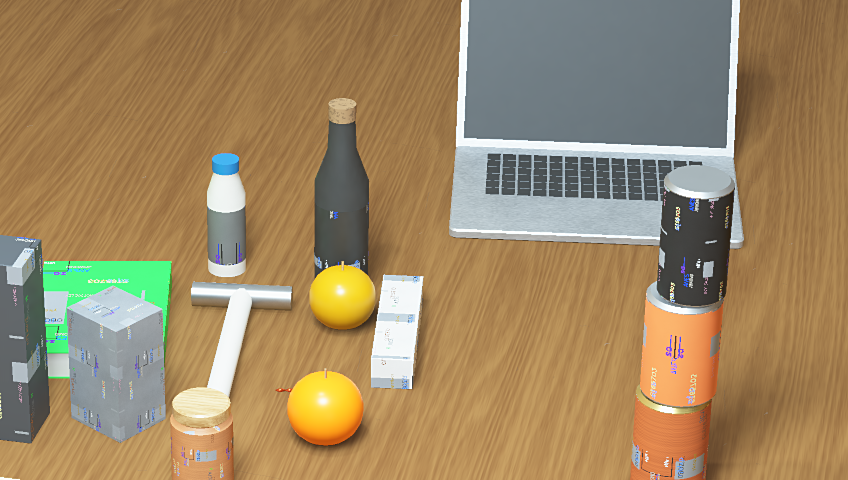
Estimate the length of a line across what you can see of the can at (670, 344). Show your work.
Physical size ≈ 7.2 cm
Endpoints: (643, 342), (719, 349)
Apparent size = √((719 − 643)² + (349 − 342)²) = 76 px
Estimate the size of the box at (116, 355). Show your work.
Physical size ≈ 15.8 cm
Endpoints: (113, 286), (120, 442)
Apparent size = √((120 − 113)² + (442 − 286)²) = 156 px
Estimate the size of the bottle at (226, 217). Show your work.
Physical size ≈ 14.3 cm
Endpoints: (226, 153), (226, 276)
Apparent size = 276 − 153 = 123 px
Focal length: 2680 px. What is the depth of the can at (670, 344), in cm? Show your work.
Distance from the camera = focal length × physical size / apparent size = 2680 × 7.2 / 76 = 253.9 cm
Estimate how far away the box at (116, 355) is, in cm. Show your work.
Distance from the camera = focal length × physical size / apparent size = 2680 × 15.8 / 156 = 271.4 cm
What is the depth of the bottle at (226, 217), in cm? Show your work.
Distance from the camera = focal length × physical size / apparent size = 2680 × 14.3 / 123 = 311.6 cm
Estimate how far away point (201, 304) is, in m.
2.95
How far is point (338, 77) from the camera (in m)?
3.52
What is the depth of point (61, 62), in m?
3.54
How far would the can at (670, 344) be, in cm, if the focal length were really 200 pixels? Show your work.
Distance from the camera = focal length × physical size / apparent size = 200 × 7.2 / 76 = 18.9 cm
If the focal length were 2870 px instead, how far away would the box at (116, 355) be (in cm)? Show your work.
Distance from the camera = focal length × physical size / apparent size = 2870 × 15.8 / 156 = 290.7 cm
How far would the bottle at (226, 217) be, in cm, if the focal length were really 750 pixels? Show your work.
Distance from the camera = focal length × physical size / apparent size = 750 × 14.3 / 123 = 87.2 cm
